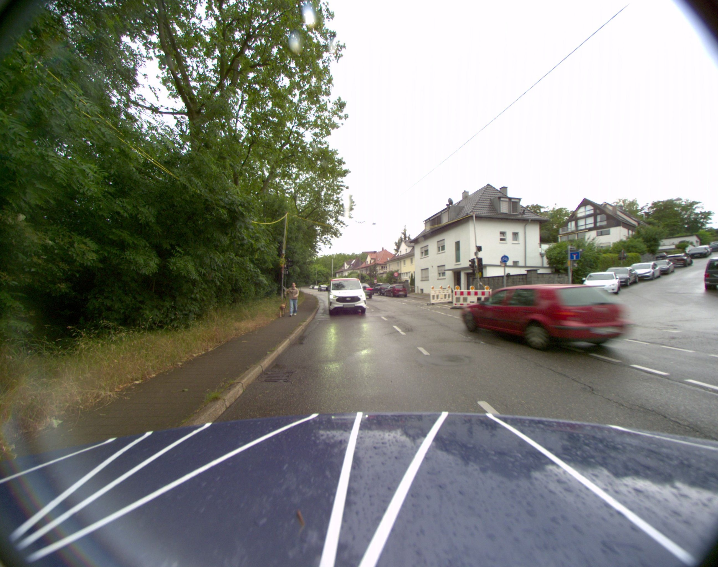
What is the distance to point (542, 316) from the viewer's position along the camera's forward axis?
535 centimetres

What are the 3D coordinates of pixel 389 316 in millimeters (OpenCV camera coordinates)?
(1446, 1523, 12745)

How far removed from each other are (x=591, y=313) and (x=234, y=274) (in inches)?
454

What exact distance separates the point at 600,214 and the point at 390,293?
165 ft

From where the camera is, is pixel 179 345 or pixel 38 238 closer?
pixel 38 238

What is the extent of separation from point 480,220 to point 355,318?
60.1 feet

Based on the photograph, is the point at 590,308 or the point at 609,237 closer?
the point at 590,308

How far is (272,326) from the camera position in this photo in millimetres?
9605

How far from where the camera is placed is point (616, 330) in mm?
4075

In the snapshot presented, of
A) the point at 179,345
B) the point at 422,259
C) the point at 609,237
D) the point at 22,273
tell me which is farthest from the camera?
the point at 609,237

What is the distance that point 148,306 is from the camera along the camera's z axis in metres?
6.30

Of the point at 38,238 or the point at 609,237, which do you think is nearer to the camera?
the point at 38,238

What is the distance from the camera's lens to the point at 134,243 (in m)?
4.95

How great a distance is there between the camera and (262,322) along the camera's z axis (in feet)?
31.0

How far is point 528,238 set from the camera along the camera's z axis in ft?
82.2

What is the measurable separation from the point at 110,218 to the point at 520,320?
8.30 m

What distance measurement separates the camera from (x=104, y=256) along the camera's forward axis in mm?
4545

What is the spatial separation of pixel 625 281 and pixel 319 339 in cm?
2597

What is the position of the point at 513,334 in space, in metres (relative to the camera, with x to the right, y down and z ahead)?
(3.69, 1.17, 6.09)

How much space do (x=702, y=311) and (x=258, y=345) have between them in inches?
679

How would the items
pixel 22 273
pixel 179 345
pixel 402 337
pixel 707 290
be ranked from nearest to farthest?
pixel 22 273
pixel 179 345
pixel 402 337
pixel 707 290

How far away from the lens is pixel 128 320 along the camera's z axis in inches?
226

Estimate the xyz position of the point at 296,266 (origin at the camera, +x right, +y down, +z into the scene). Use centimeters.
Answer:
(-541, -168, 2124)
